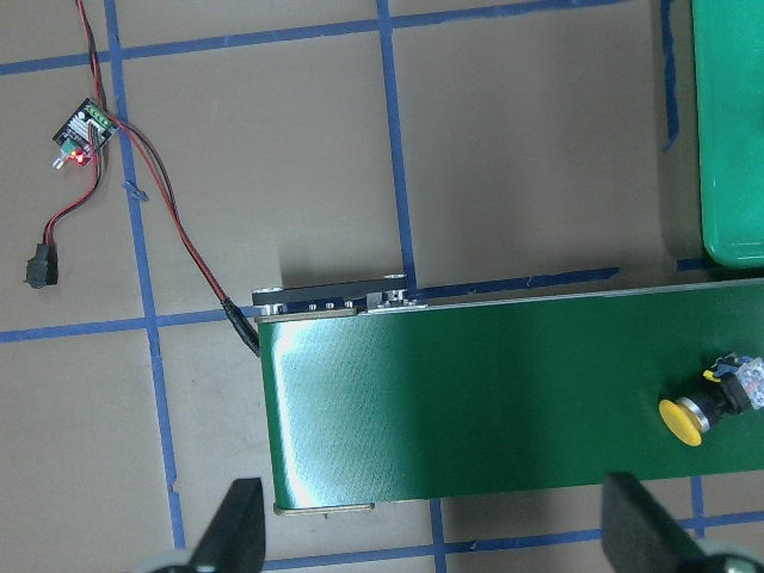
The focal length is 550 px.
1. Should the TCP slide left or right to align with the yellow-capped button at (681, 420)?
right
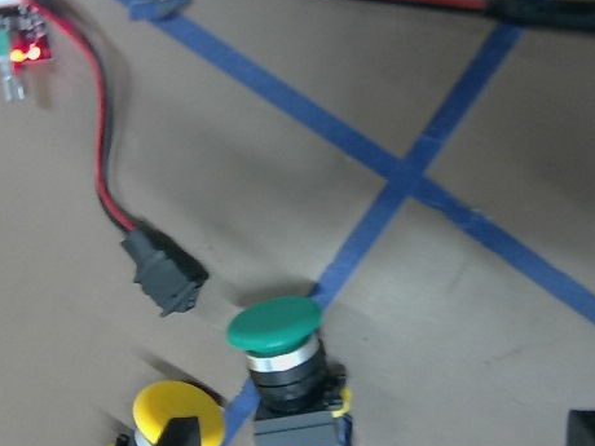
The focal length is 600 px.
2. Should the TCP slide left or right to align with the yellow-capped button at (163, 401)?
left
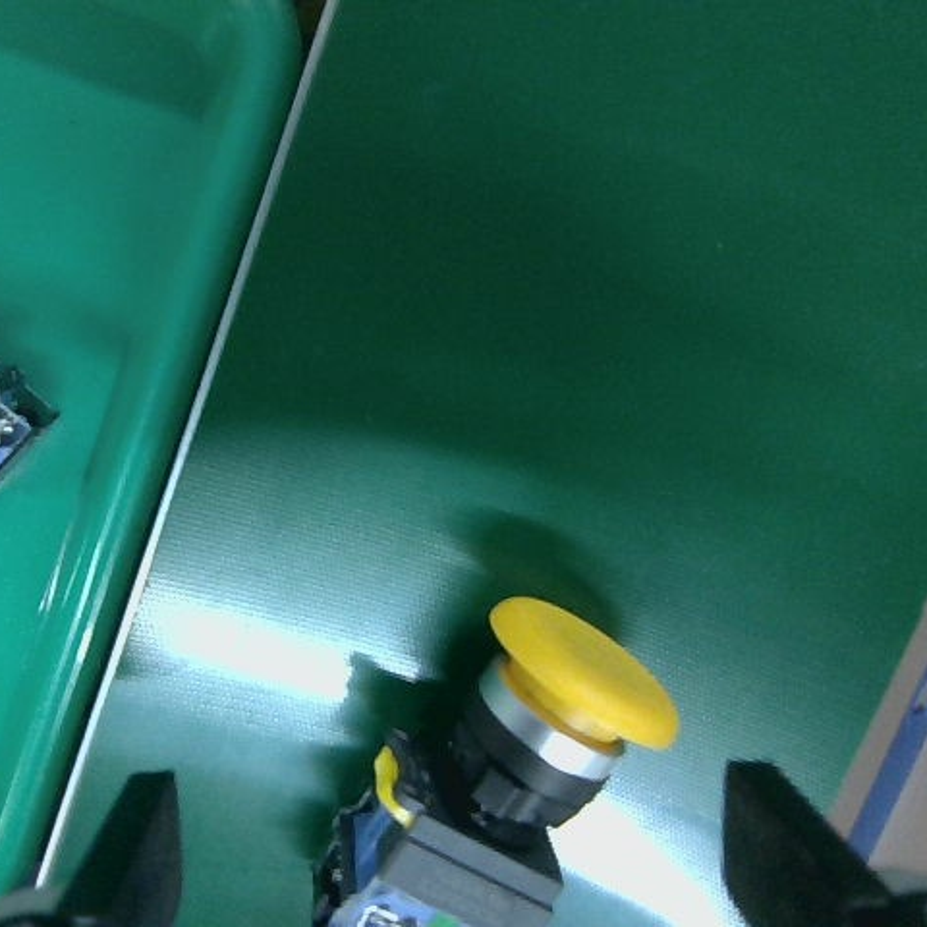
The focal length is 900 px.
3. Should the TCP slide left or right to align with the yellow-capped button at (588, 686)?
right
